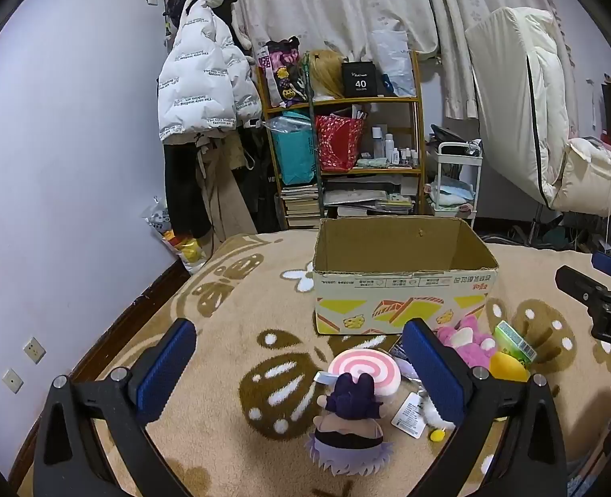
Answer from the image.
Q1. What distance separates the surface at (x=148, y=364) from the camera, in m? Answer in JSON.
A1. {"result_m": 0.065}

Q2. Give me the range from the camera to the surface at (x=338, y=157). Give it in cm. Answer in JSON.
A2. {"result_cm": 103.3}

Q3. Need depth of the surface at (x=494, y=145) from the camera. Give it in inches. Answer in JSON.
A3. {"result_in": 29.0}

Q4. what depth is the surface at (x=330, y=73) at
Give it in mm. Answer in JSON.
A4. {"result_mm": 871}

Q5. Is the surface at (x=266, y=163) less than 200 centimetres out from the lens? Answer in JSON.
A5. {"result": true}

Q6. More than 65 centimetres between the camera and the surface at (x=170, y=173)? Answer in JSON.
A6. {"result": true}

